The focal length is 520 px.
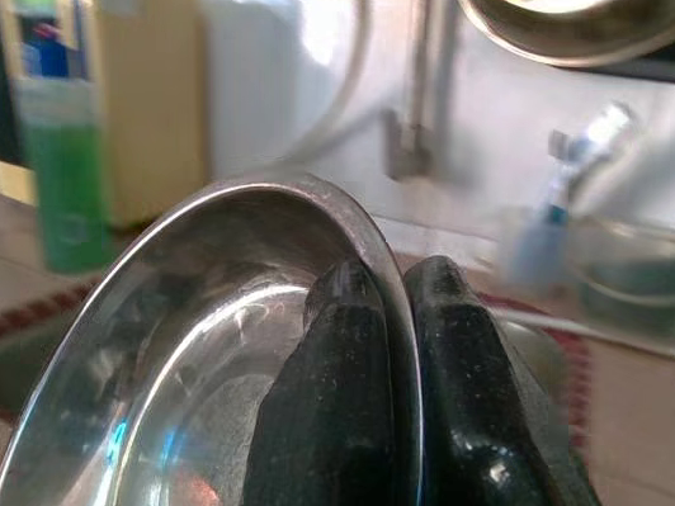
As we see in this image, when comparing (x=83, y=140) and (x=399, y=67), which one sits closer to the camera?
(x=83, y=140)

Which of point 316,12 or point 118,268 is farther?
point 316,12

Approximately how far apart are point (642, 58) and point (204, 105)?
0.485 metres

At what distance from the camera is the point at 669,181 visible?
450 mm

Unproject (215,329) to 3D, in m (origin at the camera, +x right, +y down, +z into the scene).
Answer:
(-0.043, 0.027, 0.178)

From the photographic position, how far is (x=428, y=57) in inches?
19.64

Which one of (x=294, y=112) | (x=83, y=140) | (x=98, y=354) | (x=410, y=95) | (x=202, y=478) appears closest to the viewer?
(x=202, y=478)

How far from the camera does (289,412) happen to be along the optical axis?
0.204 feet

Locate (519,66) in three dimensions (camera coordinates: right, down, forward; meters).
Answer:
(0.172, -0.177, 0.481)

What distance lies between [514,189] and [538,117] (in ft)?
0.239

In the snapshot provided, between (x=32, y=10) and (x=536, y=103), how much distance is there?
49.8cm

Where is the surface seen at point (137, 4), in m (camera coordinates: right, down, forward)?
(-0.199, -0.247, 0.509)

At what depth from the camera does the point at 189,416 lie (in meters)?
0.173

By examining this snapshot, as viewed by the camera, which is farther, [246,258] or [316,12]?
[316,12]

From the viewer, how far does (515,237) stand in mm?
465

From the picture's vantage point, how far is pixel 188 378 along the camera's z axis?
0.179 meters

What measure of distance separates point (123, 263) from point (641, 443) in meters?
0.303

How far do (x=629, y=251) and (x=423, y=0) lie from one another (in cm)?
29.6

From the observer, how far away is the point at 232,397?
6.40 inches

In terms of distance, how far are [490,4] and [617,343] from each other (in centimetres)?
30.2

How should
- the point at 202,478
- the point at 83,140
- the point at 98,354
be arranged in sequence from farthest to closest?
the point at 83,140 > the point at 98,354 > the point at 202,478

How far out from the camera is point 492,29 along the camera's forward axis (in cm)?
46.3

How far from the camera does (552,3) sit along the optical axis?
39.6 centimetres
